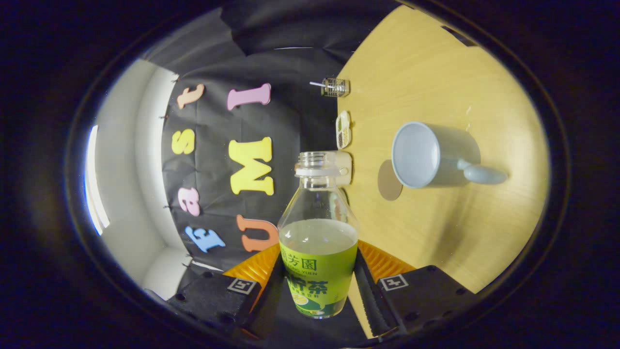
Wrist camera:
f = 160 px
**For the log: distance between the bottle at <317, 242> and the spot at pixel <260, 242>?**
approx. 960 mm

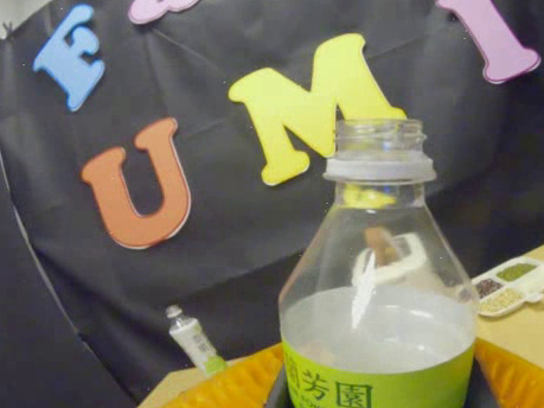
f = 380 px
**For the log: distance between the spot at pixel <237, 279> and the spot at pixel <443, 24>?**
approx. 804 mm

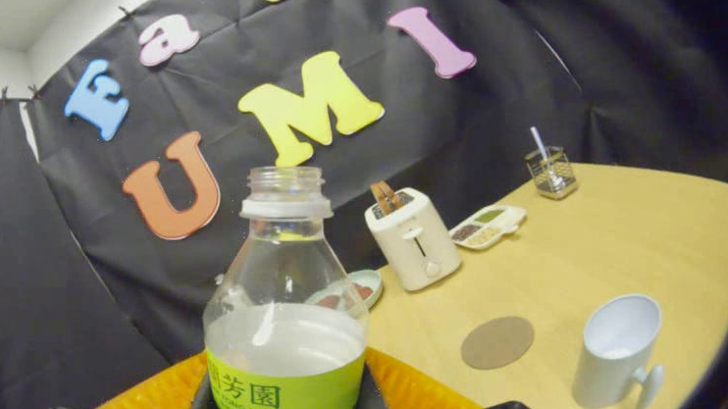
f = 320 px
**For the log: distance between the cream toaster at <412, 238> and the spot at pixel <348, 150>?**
approx. 389 mm

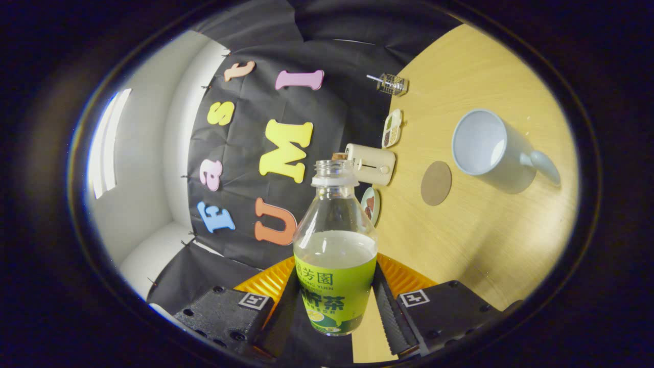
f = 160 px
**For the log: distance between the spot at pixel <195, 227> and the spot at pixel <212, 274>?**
approx. 449 mm

